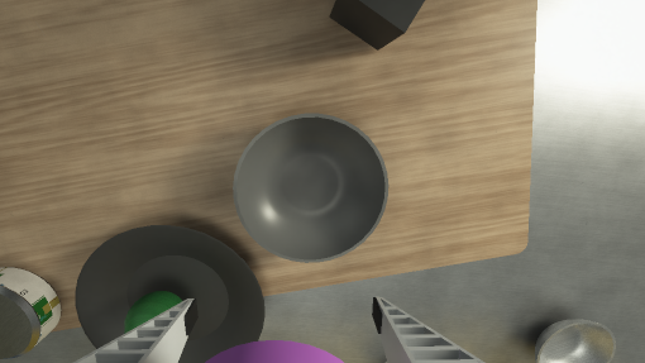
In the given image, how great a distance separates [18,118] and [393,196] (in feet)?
1.140

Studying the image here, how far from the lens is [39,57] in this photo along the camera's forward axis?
236 millimetres

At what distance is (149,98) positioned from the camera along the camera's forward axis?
0.827ft

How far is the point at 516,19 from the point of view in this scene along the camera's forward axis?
266 millimetres

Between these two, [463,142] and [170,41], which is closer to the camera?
[170,41]

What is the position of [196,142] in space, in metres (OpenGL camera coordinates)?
(-0.116, 0.036, -0.265)

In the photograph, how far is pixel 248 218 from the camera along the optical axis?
0.258 m

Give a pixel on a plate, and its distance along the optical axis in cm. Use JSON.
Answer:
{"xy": [178, 273], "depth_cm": 29.2}

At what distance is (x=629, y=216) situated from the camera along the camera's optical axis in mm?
328

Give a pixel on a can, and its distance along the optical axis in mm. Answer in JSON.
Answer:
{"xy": [1, 313], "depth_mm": 252}

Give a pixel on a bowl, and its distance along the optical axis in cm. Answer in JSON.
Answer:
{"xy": [310, 187], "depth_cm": 28.2}

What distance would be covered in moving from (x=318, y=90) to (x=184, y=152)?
135 millimetres

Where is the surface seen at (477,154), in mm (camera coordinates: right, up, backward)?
(147, 25, -294)

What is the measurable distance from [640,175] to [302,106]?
34.5 centimetres

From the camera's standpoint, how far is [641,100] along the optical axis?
297 millimetres

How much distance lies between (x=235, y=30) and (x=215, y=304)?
10.42 inches

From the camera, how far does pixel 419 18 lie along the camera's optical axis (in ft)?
0.846

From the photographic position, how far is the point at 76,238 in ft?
0.908
